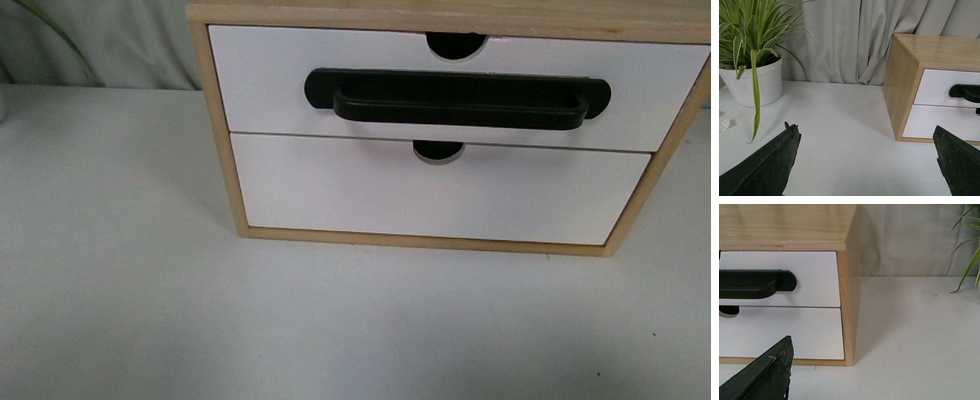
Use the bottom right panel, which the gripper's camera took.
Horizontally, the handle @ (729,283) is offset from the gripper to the left.
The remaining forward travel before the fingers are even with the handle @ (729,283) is 0.177 m.
